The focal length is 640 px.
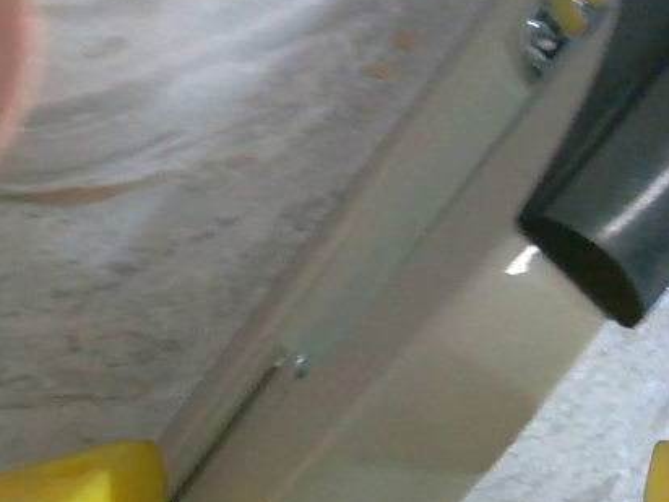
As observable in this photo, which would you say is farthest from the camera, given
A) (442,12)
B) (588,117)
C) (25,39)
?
(442,12)

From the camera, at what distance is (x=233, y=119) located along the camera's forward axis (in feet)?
0.374

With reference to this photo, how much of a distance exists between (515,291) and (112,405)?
2.87 inches

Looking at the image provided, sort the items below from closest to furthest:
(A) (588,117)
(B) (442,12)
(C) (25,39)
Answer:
1. (A) (588,117)
2. (C) (25,39)
3. (B) (442,12)

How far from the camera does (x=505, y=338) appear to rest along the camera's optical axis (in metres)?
0.083

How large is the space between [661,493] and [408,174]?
0.205ft

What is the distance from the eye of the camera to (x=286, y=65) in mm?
116

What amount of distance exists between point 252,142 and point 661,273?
7.1cm

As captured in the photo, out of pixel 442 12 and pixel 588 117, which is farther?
pixel 442 12

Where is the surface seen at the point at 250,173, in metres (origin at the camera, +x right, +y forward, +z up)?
(-0.015, 0.116, 0.014)

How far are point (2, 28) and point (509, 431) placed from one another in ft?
0.314

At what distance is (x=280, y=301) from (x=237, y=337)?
0.041 feet

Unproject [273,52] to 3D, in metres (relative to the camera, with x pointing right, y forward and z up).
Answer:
(-0.011, 0.114, 0.035)

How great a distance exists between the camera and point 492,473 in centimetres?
14.2

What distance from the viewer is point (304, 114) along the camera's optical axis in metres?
0.118

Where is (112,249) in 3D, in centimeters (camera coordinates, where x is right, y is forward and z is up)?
(-3.7, 11.0, 0.0)

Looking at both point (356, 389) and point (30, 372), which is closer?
point (356, 389)

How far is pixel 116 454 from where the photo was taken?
0.087 meters

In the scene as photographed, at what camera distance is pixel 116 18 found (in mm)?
106

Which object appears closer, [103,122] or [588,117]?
[588,117]

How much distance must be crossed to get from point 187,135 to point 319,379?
48 millimetres

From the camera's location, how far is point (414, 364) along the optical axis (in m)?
0.083

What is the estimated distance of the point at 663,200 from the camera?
0.251ft
